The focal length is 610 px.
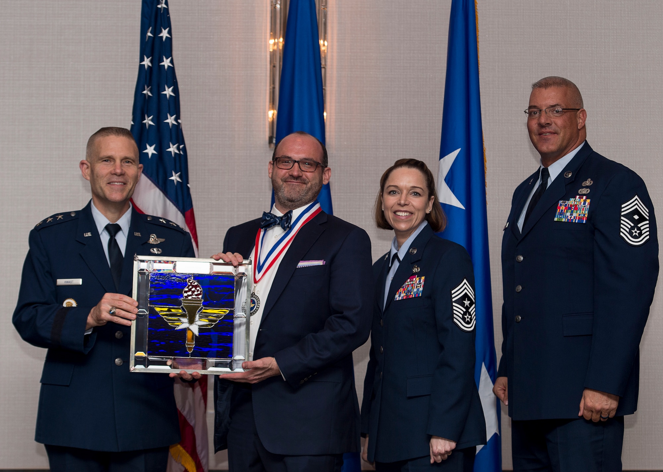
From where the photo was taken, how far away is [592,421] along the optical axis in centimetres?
219

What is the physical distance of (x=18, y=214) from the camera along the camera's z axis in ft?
13.0

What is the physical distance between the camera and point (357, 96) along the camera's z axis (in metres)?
4.11

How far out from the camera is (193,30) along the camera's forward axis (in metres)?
4.09

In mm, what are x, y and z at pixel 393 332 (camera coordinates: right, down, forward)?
(252, 395, 2475)

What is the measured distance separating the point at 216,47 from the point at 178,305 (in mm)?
2413

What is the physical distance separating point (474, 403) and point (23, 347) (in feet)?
9.77

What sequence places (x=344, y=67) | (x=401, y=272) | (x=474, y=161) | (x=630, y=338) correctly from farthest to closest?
(x=344, y=67), (x=474, y=161), (x=401, y=272), (x=630, y=338)

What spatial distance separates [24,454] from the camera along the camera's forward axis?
3.90 metres

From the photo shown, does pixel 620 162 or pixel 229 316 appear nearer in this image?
pixel 229 316

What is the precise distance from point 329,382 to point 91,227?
115cm

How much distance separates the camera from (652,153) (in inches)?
160

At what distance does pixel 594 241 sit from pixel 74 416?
6.72 ft

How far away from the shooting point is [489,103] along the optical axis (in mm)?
4117

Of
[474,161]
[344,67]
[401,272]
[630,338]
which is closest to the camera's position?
[630,338]

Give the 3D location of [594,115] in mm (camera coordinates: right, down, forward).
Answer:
(1785, -819, 4113)

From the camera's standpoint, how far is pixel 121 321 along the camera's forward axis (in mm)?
2188

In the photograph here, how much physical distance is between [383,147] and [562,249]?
1967mm

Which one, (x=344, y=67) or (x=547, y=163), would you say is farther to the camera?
(x=344, y=67)

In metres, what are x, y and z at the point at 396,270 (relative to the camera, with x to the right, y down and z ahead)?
(0.28, 0.15, 2.62)

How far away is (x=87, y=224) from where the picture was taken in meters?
2.49

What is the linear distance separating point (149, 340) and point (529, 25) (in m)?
3.34

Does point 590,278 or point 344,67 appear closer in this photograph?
point 590,278
